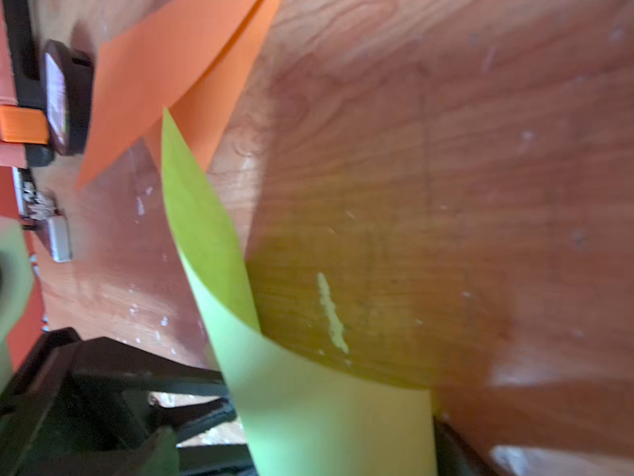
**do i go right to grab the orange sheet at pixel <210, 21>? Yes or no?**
No

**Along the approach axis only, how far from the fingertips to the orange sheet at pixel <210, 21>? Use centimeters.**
11.1 centimeters

